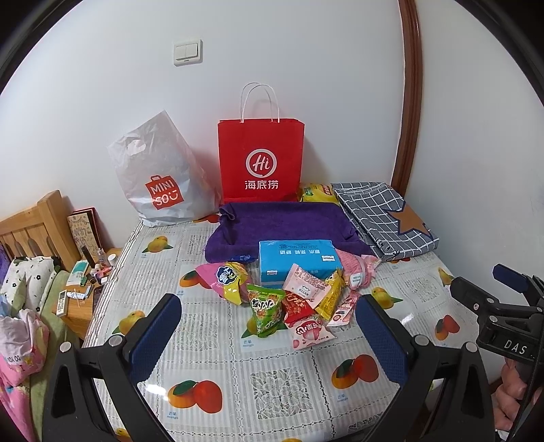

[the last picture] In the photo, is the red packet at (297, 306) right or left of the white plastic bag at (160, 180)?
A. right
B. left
A. right
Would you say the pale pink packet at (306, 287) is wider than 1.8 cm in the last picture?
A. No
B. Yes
B. Yes
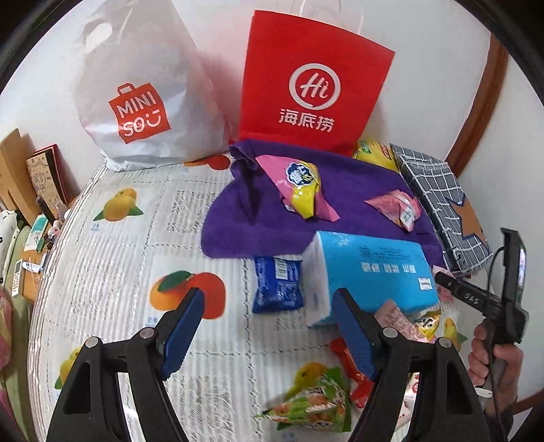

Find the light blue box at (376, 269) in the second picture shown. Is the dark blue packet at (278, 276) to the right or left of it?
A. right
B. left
B. left
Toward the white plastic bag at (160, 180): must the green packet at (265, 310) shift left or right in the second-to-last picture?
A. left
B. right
A. left
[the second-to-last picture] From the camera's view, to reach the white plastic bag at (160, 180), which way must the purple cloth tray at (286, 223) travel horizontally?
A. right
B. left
B. left
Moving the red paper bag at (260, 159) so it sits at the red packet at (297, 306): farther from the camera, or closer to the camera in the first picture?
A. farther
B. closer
B. closer
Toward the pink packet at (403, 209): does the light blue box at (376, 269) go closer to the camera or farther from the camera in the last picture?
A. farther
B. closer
A. farther
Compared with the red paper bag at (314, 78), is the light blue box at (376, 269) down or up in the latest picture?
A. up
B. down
B. down
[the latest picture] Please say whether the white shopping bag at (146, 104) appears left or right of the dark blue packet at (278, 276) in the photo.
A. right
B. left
B. left
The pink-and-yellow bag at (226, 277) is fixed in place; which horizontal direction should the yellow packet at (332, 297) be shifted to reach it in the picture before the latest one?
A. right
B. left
B. left
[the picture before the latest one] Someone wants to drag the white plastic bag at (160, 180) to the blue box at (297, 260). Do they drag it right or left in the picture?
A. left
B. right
B. right
